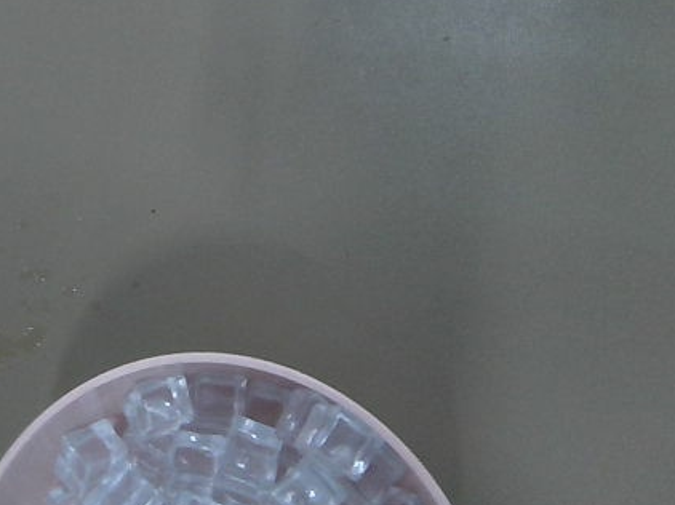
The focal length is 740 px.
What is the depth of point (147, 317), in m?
0.382
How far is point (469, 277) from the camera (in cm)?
35.2
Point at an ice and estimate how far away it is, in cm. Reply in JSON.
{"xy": [157, 406], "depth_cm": 31.2}
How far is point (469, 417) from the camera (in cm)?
34.4
